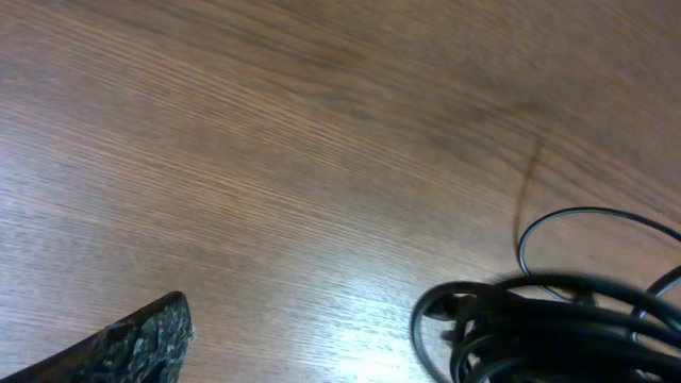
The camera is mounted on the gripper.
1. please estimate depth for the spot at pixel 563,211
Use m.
0.243
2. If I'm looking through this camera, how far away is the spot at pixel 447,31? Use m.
0.189
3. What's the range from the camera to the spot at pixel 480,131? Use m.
0.211
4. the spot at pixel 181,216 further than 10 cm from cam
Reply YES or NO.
YES
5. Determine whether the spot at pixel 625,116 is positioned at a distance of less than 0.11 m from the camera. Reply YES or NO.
NO
